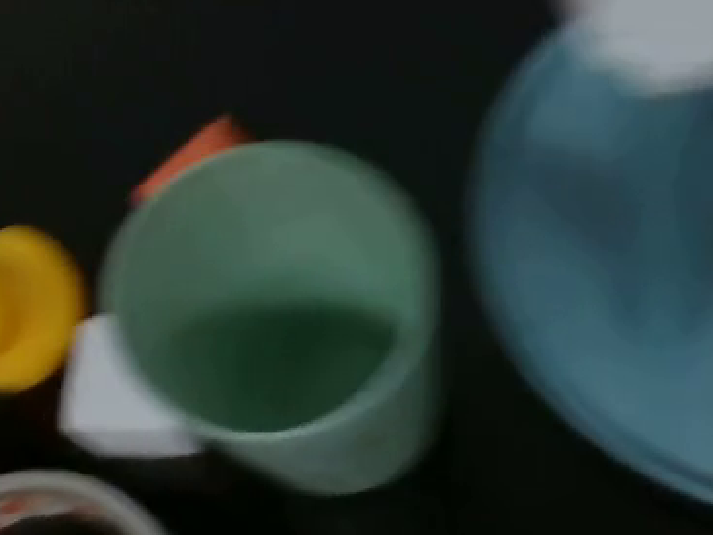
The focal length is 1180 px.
- Report the depth value at the point at x=524, y=282. Round it.
- Estimated at 37 centimeters.
- What's the depth to the point at x=448, y=452? Round it.
- Around 35 centimeters.
- Does the point at x=114, y=55 sit beyond the 60 centimeters mark from the camera? Return a boolean.
- false
- Quick one: depth of the point at x=336, y=6? Round it.
- 44 centimeters.
- 20 centimeters — is the point at x=442, y=438 closer than that to the camera? Return a boolean.
- false
